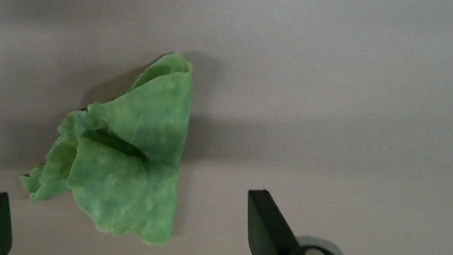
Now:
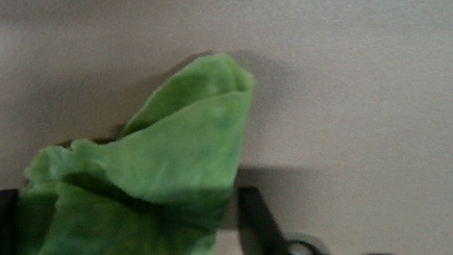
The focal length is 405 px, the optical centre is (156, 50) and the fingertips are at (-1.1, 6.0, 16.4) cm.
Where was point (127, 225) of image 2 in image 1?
[120, 161]
